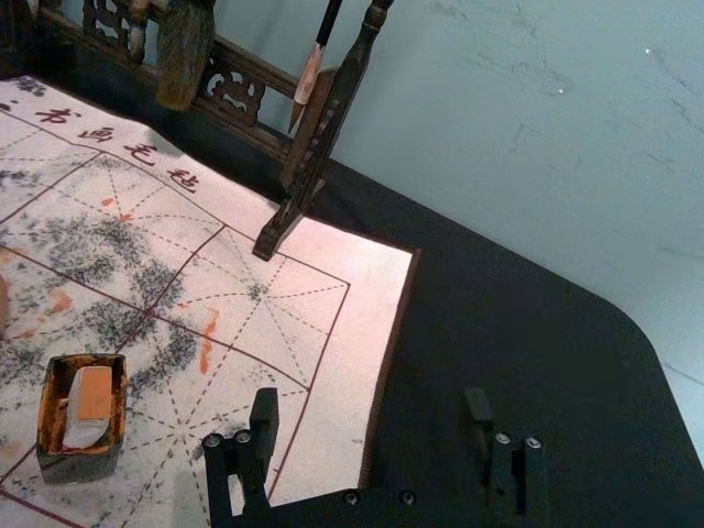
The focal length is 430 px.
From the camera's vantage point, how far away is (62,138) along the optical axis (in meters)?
0.306

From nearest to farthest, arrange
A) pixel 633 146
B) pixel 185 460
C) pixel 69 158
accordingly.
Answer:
pixel 185 460
pixel 69 158
pixel 633 146

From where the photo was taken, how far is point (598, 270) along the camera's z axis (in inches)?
17.26

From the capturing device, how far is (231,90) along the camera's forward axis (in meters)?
0.296

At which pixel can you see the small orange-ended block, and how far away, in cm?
[95,399], 16.0 cm

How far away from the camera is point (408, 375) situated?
0.285 metres

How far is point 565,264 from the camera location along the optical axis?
1.456 ft

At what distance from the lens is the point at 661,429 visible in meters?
0.351

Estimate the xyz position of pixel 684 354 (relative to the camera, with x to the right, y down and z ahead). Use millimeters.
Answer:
(368, 100, 471)

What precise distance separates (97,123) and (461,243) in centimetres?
32.6

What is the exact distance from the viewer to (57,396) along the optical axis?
167mm

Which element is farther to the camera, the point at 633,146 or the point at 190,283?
the point at 633,146

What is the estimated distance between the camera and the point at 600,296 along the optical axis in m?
0.452

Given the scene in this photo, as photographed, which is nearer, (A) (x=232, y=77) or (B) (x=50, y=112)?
(A) (x=232, y=77)

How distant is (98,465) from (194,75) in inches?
8.81

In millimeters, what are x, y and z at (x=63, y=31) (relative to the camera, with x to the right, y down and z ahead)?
(-204, -166, 306)

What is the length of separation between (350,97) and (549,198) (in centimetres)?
23.9

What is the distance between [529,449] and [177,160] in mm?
311
